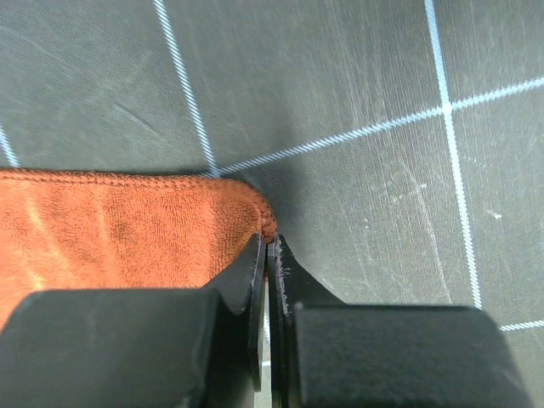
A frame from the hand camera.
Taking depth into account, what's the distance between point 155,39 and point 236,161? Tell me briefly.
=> From point 155,39 to point 236,161 it is 6.4cm.
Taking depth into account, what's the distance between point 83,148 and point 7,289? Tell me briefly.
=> From point 83,148 to point 7,289 it is 10.1cm.
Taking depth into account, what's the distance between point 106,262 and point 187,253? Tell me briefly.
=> From point 106,262 to point 187,253 it is 4.6cm.
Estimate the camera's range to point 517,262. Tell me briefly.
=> Seen from the camera, point 517,262 lies at a depth of 14.9cm.
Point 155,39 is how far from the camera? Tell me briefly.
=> Relative to the camera, point 155,39 sits at a depth of 14.5cm.
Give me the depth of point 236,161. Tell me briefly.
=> The estimated depth of point 236,161 from the camera is 15.5cm.
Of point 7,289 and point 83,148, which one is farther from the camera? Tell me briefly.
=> Looking at point 83,148 and point 7,289, the one further back is point 7,289.
